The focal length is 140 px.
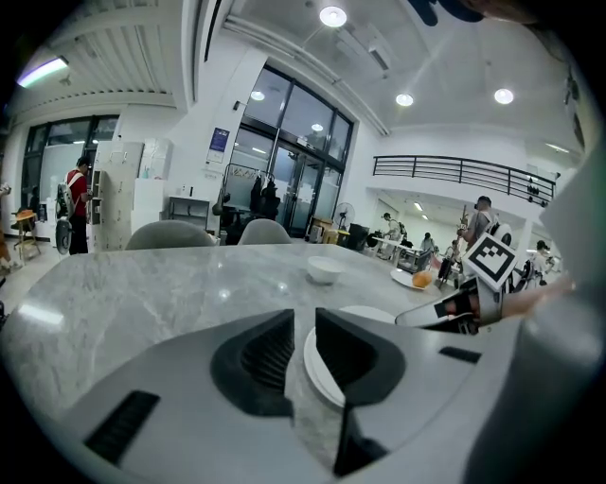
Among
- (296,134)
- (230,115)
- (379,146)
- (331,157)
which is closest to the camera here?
(230,115)

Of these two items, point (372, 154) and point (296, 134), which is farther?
point (372, 154)

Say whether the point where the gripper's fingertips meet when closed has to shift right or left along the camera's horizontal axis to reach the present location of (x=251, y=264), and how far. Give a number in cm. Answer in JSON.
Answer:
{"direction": "left", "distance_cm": 15.5}

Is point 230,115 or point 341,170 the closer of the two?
point 230,115

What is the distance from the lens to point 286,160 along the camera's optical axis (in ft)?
11.17

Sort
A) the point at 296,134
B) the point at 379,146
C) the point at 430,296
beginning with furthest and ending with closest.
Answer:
1. the point at 379,146
2. the point at 296,134
3. the point at 430,296

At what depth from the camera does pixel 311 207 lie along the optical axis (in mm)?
4274

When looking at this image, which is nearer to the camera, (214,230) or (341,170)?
(214,230)

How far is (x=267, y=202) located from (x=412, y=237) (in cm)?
606.8

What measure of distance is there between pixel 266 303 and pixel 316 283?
0.516 ft

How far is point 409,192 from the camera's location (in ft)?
12.98

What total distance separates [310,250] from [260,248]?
9.10 inches

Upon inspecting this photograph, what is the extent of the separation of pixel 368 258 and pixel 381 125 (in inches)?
238.32

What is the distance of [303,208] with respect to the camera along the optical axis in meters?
4.12

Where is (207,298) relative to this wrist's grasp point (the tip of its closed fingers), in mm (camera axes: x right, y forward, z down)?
(-173, 99, 46)

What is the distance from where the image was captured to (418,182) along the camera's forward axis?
362.1 cm

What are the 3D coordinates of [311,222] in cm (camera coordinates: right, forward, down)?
(23.0, 415.7, -52.7)

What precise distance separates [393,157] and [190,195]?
240.38 inches

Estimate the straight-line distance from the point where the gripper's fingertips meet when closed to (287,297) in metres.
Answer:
0.19

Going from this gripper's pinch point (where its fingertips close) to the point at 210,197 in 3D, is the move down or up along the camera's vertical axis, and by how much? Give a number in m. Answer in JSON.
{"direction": "up", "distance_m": 0.886}

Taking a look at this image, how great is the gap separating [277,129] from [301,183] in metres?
1.54

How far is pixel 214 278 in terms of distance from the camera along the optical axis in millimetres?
271

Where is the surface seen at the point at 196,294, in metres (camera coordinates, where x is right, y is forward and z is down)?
(-0.187, 0.206, 0.094)

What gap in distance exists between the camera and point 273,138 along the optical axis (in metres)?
2.99

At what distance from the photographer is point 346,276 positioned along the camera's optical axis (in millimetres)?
449

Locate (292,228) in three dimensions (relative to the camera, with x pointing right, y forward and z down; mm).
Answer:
(-345, 4079, -353)

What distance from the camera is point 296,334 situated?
0.19 meters
